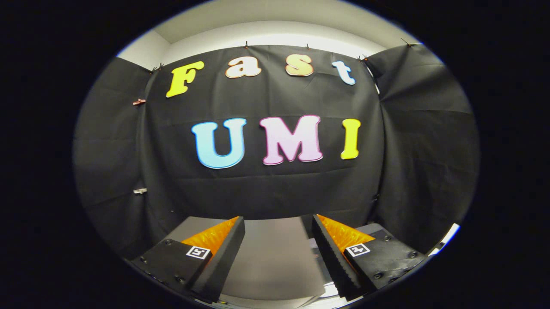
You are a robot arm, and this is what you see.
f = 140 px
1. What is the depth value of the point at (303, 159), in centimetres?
80.7
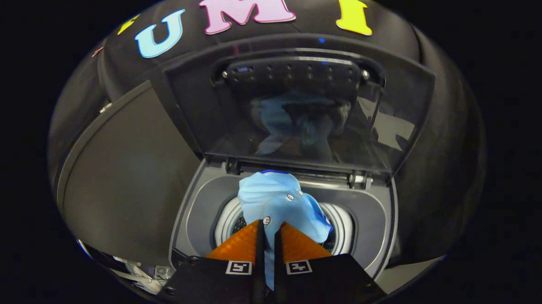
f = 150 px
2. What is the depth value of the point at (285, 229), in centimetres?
11.4
